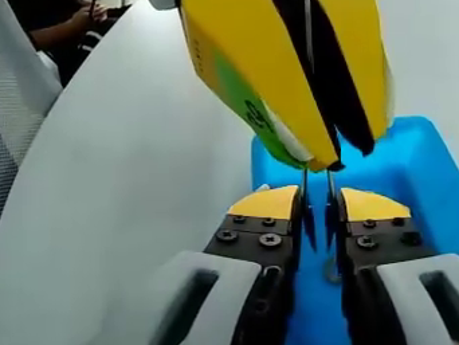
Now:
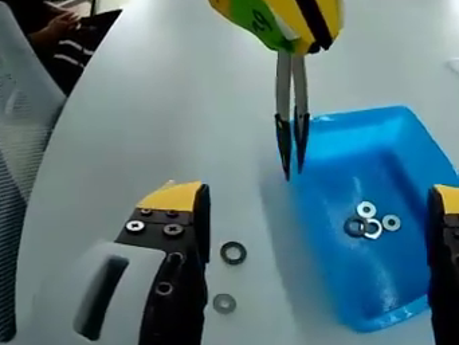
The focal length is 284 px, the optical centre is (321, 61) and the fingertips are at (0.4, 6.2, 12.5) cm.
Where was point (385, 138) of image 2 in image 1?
[399, 154]
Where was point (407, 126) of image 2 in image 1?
[424, 141]
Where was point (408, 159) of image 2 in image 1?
[423, 182]
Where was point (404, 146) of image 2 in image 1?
[418, 165]
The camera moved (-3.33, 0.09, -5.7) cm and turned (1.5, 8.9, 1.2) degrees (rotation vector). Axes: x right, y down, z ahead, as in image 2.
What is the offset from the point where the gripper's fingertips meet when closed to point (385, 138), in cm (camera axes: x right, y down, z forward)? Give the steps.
Match in image 1: (399, 154)
Lens distortion: small
With the camera's turn undone = (399, 154) rotated by (-1.5, -8.9, -1.2) degrees = (356, 158)
Parallax in x = 356 - 385 = -29 px
Pixels from centre = 356 - 321 = 35 px
Depth = (focal length * move right - pixels from centre * move ahead) / parallax = (284 * (-3.33) - 35 * (-5.7)) / (-29) = (-945.72 - (-199.5)) / (-29) = -746.22 / (-29) = 25.7 cm
Right of the camera: about 6.1 cm
Down from the camera: about 7.3 cm
From the fingertips = (right, down, depth) - fingertips = (6.1, 7.3, 25.7) - (0.4, 6.2, 12.5) = (5.7, 1.1, 13.2) cm
Between the fingers? no
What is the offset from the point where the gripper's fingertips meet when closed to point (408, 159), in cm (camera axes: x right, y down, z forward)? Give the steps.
Match in image 1: (423, 182)
Lens distortion: too large to triangulate
Depth by eye: about 24.5 cm
Right of the camera: about 8.2 cm
Down from the camera: about 9.1 cm
From the fingertips = (right, down, depth) - fingertips = (8.2, 9.1, 24.5) - (0.4, 6.2, 12.5) = (7.8, 2.9, 12.0) cm
Between the fingers? no
